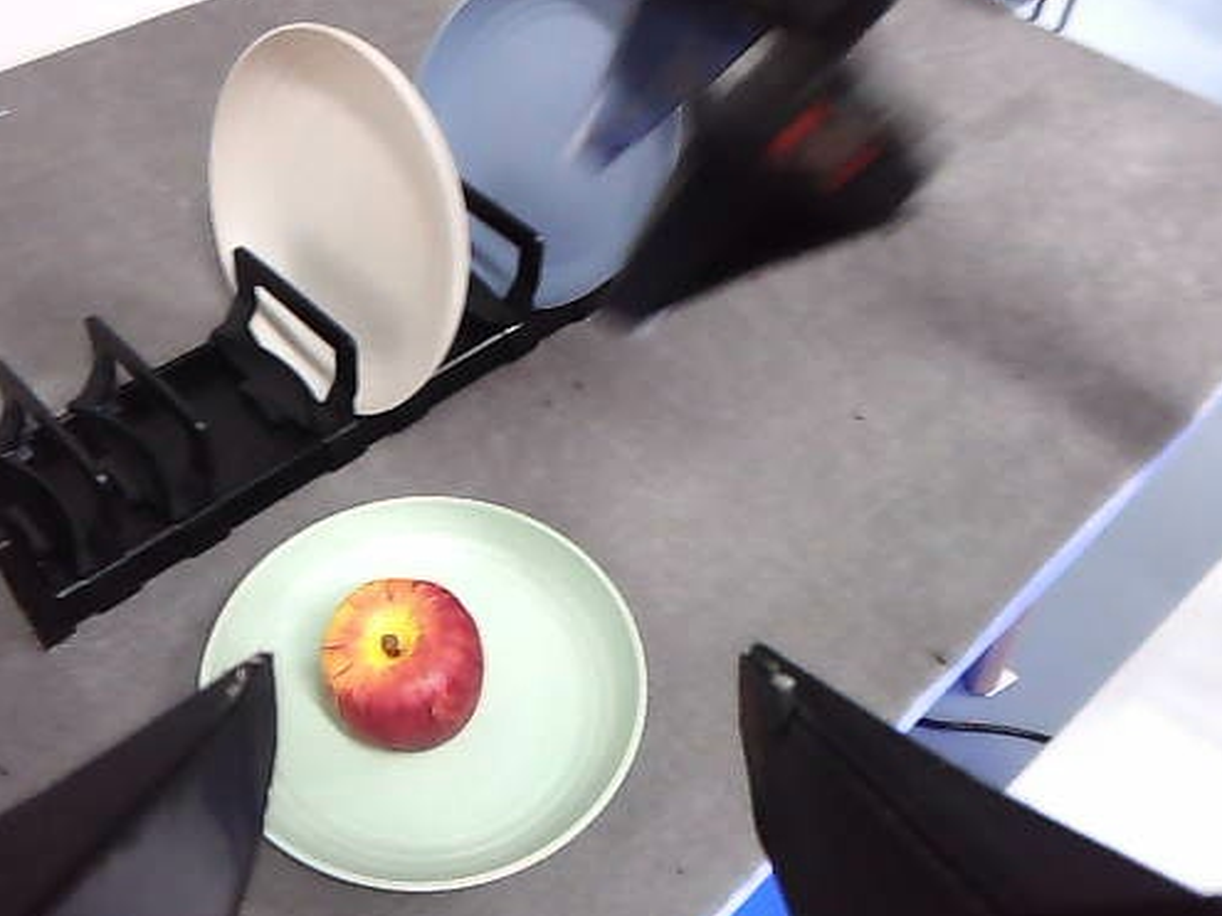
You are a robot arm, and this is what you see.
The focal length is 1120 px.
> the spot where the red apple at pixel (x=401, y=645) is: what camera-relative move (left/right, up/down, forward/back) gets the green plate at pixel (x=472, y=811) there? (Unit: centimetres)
3.0 centimeters to the left, 7.4 centimeters up, 1.0 centimeters back
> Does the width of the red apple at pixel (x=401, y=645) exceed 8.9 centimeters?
No
